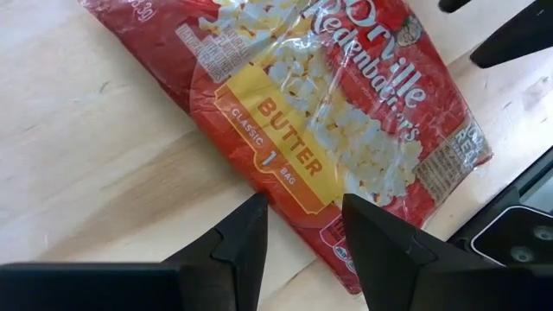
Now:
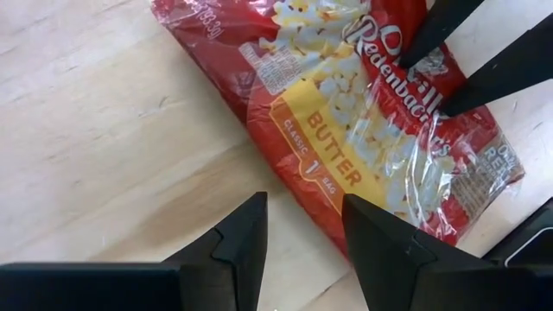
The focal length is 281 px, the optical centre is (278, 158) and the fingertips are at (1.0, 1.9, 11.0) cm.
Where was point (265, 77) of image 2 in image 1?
[208, 63]
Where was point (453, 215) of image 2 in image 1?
[417, 199]
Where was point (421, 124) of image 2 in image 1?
[388, 107]
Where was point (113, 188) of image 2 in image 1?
[53, 183]
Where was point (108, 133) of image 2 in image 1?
[42, 123]
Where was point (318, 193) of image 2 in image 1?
[276, 184]
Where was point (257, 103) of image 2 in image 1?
[200, 92]
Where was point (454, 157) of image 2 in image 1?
[421, 142]
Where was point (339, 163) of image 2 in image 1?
[298, 153]
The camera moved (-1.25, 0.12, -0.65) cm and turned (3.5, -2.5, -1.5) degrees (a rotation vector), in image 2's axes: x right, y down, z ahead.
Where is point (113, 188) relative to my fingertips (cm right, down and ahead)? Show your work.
In image 1: (53, 183)
Lens distortion: small
Corrected for the turn = (53, 183) rotated by (-3.5, 2.5, 1.5) degrees = (70, 194)
Parallax in x = 70 - 113 = -43 px
Pixels from centre = 70 - 278 = -208 px
Depth = (focal length * move right - pixels from centre * move ahead) / parallax = (281 * (-1.25) - (-208) * (-0.65)) / (-43) = (-351.25 - 135.2) / (-43) = -486.45 / (-43) = 11.3 cm
Right of the camera = (x - centre x) * depth / focal length = (113 - 278) * 11.3 / 281 = -6.6 cm
Down from the camera = (y - centre y) * depth / focal length = (188 - 158) * 11.3 / 281 = 1.2 cm
From the fingertips = (right, down, depth) - fingertips = (-6.6, 1.2, 11.3) - (1.0, 1.9, 11.0) = (-7.6, -0.7, 0.3) cm
Between the fingers? no
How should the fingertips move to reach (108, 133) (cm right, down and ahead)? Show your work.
In image 1: (42, 123)
Lens distortion: small
Corrected for the turn = (42, 123) rotated by (-3.5, 2.5, 1.5) degrees = (64, 135)
Parallax in x = 64 - 108 = -44 px
Pixels from centre = 64 - 278 = -214 px
Depth = (focal length * move right - pixels from centre * move ahead) / parallax = (281 * (-1.25) - (-214) * (-0.65)) / (-44) = (-351.25 - 139.1) / (-44) = -490.35 / (-44) = 11.1 cm
Right of the camera = (x - centre x) * depth / focal length = (108 - 278) * 11.1 / 281 = -6.7 cm
Down from the camera = (y - centre y) * depth / focal length = (133 - 158) * 11.1 / 281 = -1.0 cm
From the fingertips = (right, down, depth) - fingertips = (-6.7, -1.0, 11.1) - (1.0, 1.9, 11.0) = (-7.7, -2.9, 0.1) cm
Between the fingers? no
